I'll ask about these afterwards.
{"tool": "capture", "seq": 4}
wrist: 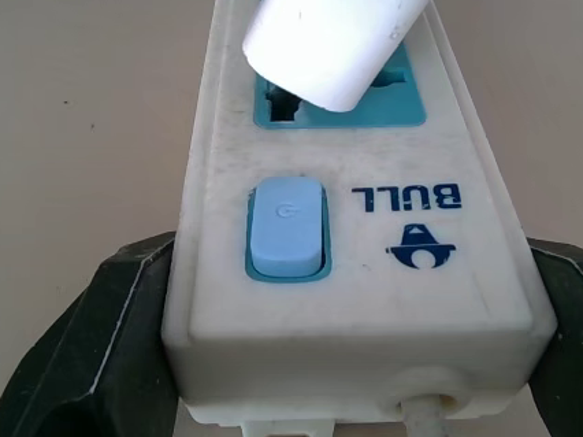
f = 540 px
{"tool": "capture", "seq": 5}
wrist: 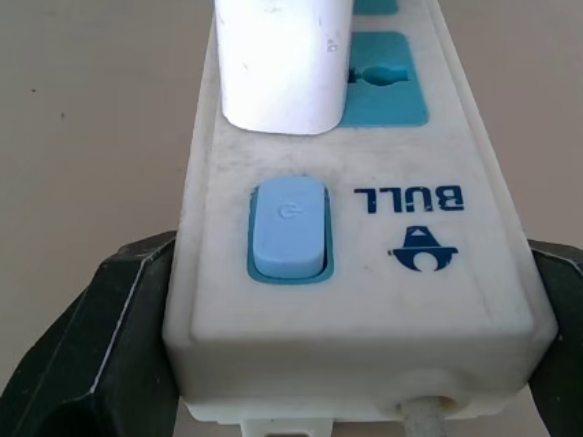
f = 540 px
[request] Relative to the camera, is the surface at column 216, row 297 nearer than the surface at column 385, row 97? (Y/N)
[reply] Y.
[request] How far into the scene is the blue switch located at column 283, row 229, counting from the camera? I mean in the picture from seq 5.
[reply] Around 8.2 centimetres.
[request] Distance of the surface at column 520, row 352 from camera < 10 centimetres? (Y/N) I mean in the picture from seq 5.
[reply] Y.
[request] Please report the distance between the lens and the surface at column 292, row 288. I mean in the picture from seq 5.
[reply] I'd estimate 7.9 centimetres.
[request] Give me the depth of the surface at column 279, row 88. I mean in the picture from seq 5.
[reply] I'd say 9.3 centimetres.
